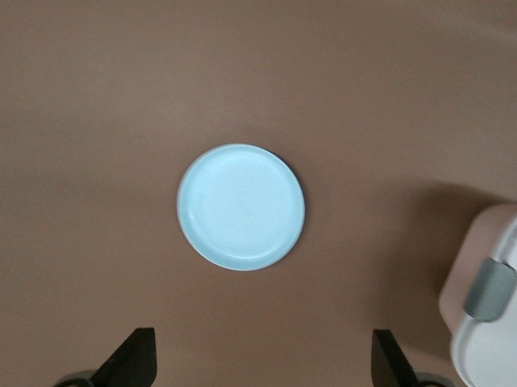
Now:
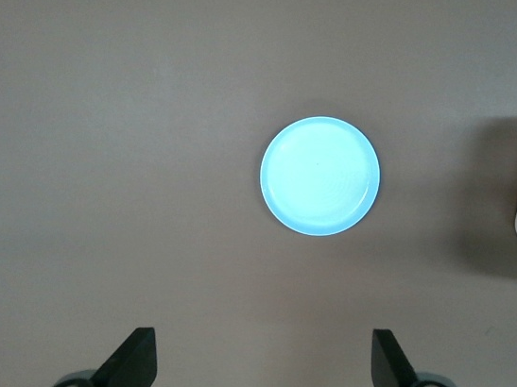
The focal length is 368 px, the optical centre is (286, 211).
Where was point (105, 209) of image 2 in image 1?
[20, 197]
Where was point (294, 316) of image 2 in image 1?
[196, 344]
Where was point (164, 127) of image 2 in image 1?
[92, 125]
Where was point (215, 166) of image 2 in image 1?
[138, 175]
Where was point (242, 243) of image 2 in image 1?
[154, 259]
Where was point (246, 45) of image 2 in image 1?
[188, 55]
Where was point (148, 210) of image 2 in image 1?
[64, 207]
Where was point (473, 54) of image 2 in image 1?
[426, 109]
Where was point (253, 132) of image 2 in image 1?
[182, 148]
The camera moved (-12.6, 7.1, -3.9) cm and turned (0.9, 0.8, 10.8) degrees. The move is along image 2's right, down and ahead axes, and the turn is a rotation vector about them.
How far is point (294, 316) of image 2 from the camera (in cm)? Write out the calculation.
In image 1: (196, 344)
Lens distortion: small
Without the rotation = (196, 344) rotated by (-0.9, -0.8, -10.8) degrees = (217, 366)
Disparity in x = 217 - 294 = -77 px
Pixels from centre = 217 - 286 = -69 px
Depth = (focal length × move right - pixels from centre × move ahead) / disparity = (368 × (-12.6) - (-69) × (-3.9)) / (-77) = (-4636.8 - 269.1) / (-77) = -4905.9 / (-77) = 63.7 cm
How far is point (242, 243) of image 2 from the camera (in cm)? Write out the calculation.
In image 1: (154, 259)
Lens distortion: small
Without the rotation = (154, 259) rotated by (-0.9, -0.8, -10.8) degrees = (160, 290)
Disparity in x = 160 - 242 = -82 px
Pixels from centre = 160 - 286 = -126 px
Depth = (focal length × move right - pixels from centre × move ahead) / disparity = (368 × (-12.6) - (-126) × (-3.9)) / (-82) = (-4636.8 - 491.4) / (-82) = -5128.2 / (-82) = 62.5 cm
